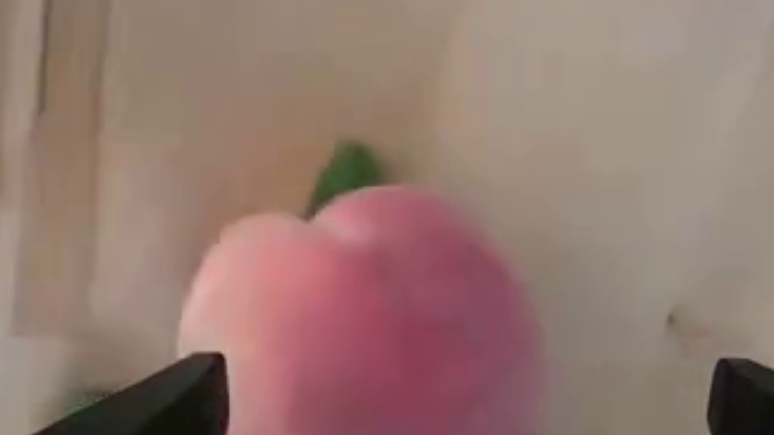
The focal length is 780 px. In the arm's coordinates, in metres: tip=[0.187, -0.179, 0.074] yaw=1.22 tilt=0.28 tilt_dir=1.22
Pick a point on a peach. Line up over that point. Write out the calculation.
Peach: at (361, 362)
Where the gripper would land: (377, 246)
Offset right in the image ~ -0.007 m
Offset up in the image ~ -0.022 m
Image right, in the arm's axes = (cos(yaw), sin(yaw)) = (cos(1.22), sin(1.22)) = (0.344, 0.939)
Image up, in the arm's axes = (-sin(yaw), cos(yaw)) = (-0.939, 0.344)
Move = offset right * image right + offset up * image up = -0.007 * (0.344, 0.939) + (-0.022) * (-0.939, 0.344) = (0.018, -0.014) m
Target = tip + move = (0.187, -0.179) + (0.018, -0.014) = (0.205, -0.193) m
Length of the move = sqrt(0.018**2 + (-0.014)**2) = 0.023 m
Already lined up (within 0.02 m)? 0.023 >= 0.02, so no
